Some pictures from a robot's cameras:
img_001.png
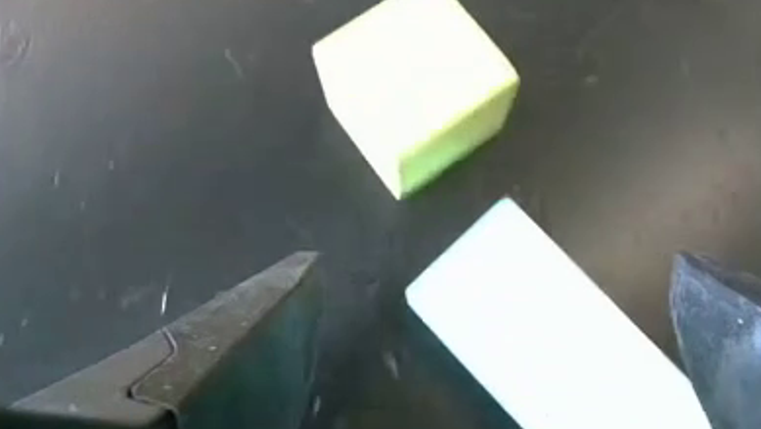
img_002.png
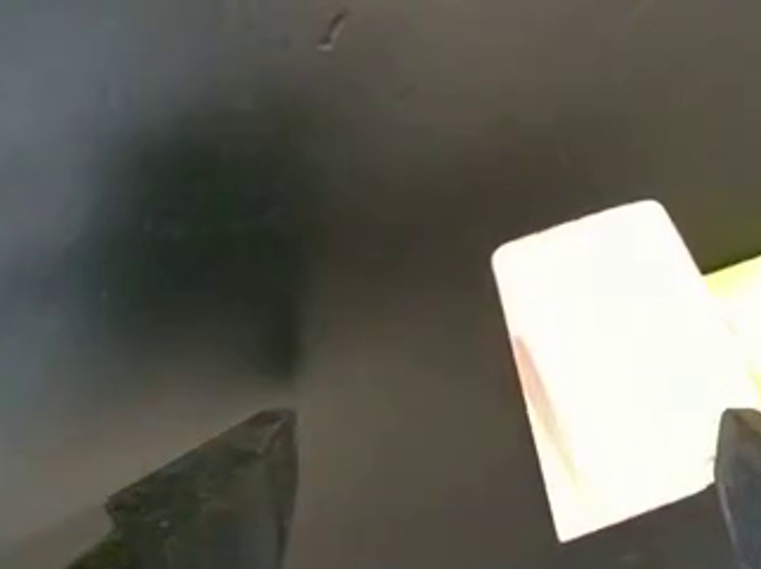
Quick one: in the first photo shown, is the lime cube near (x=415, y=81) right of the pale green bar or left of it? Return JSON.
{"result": "left"}
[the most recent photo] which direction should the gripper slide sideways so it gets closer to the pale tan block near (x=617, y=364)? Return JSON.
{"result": "right"}
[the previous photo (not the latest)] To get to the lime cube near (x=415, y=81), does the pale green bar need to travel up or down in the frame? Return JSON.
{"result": "up"}
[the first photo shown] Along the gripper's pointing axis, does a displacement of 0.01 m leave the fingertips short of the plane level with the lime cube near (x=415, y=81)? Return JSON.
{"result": true}
